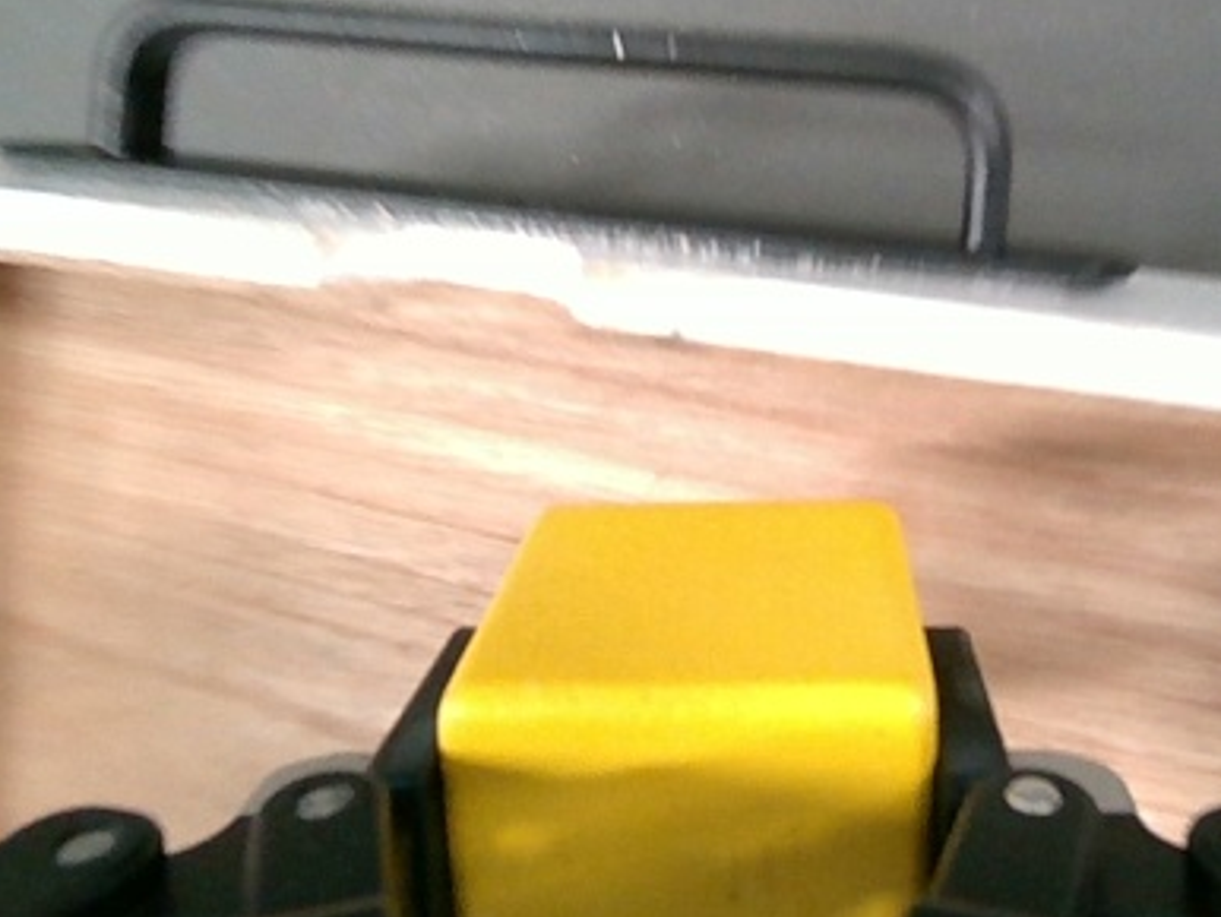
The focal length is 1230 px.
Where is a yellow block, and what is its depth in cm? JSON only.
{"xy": [687, 716], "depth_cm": 11.8}
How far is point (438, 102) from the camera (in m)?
0.360
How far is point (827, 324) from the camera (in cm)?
16.2
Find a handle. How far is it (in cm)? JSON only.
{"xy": [156, 33], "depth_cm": 21.6}
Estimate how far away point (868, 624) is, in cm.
13.3
